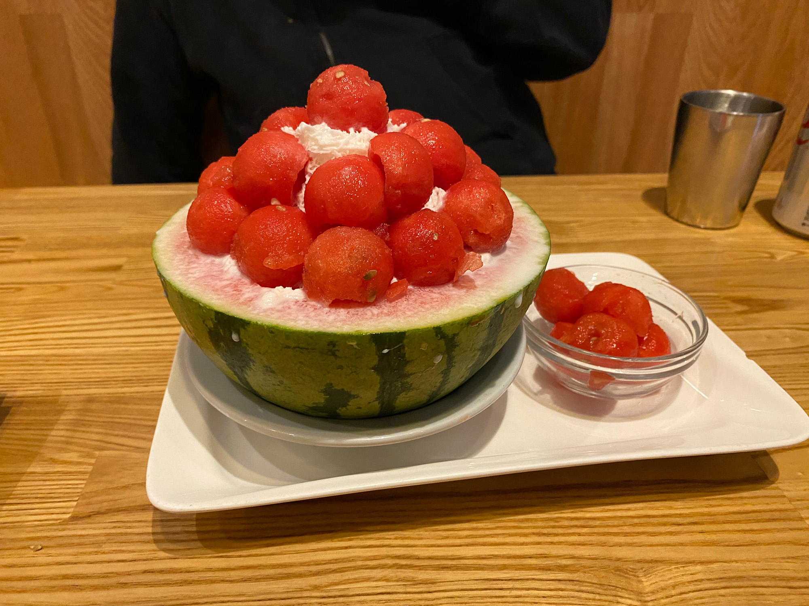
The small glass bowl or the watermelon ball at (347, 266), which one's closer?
The watermelon ball.
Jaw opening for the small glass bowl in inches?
Approximately 4.1in.
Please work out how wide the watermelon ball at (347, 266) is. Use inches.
Approximately 1.6in.
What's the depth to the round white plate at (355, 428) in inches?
Approximately 12.8in.
